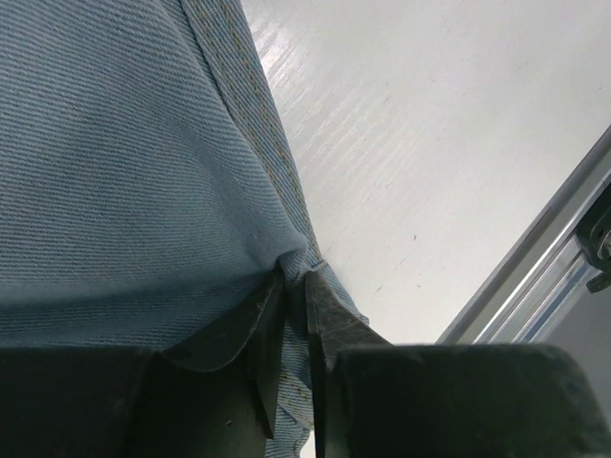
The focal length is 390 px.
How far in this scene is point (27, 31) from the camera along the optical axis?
89mm

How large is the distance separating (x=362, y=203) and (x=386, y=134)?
0.03 meters

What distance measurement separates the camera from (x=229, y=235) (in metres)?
0.13

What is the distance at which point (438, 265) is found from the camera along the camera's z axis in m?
0.21

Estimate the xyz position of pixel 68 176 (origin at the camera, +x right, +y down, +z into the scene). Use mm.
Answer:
(-64, -14, 105)

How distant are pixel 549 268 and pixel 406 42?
0.708ft

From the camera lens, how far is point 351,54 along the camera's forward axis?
13.2cm

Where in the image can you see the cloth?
(118, 169)

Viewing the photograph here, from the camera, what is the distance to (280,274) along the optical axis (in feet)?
0.45

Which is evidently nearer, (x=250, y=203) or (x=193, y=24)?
(x=193, y=24)

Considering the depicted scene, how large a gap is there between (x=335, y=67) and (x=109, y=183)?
8.0cm

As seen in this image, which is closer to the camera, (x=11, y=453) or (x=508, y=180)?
(x=11, y=453)

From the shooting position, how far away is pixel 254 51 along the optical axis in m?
0.12

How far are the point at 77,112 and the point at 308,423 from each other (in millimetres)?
138

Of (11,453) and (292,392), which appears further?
(292,392)

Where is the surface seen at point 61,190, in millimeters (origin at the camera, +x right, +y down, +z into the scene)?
(-66, -10, 105)

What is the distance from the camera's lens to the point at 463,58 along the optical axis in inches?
6.18

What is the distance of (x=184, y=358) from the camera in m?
0.07
